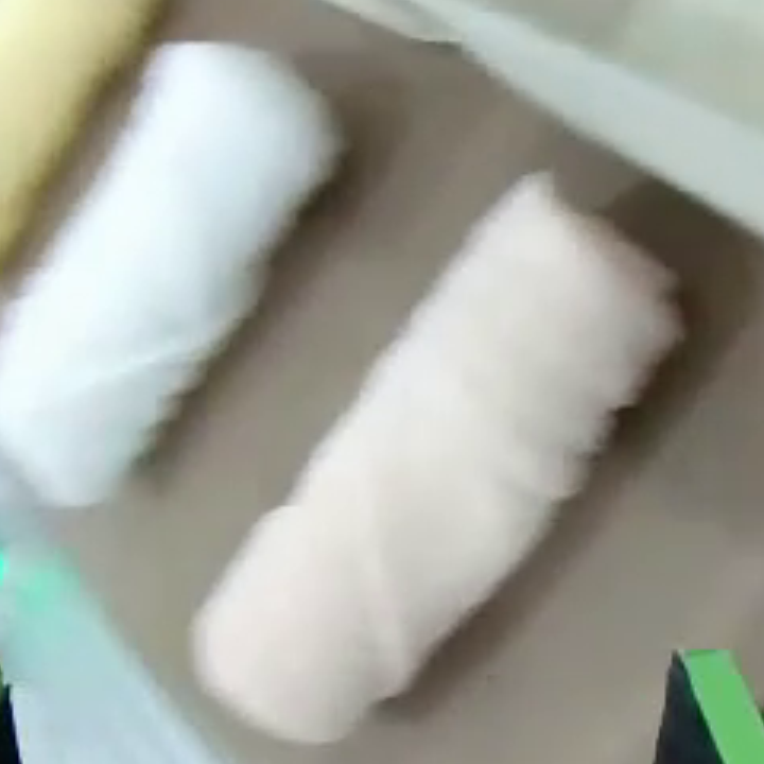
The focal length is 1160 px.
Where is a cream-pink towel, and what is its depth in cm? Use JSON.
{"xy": [444, 450], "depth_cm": 37.0}
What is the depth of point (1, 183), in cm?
60.7
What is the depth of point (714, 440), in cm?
37.6
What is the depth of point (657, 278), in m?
0.37
